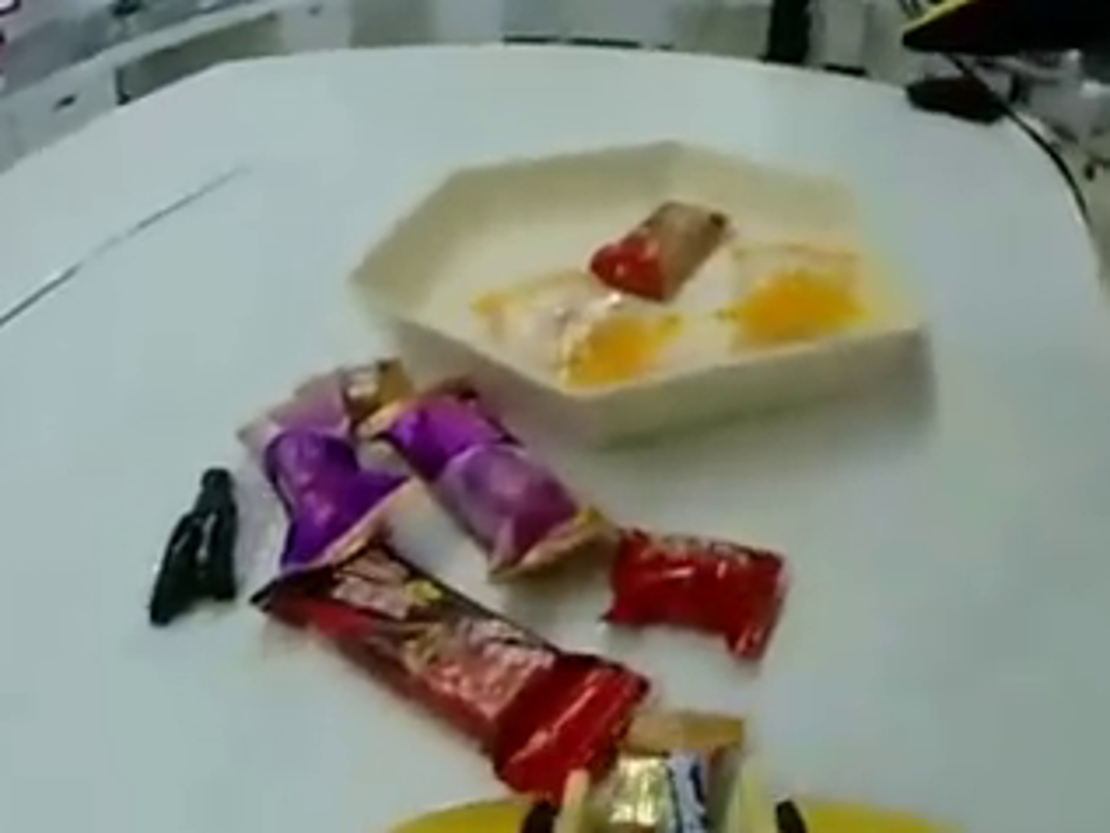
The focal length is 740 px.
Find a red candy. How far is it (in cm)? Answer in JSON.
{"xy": [712, 586], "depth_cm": 17.3}
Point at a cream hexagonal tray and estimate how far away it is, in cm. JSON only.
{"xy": [523, 218], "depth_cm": 33.4}
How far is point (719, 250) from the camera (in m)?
0.318
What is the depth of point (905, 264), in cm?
33.1
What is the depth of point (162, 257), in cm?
34.5
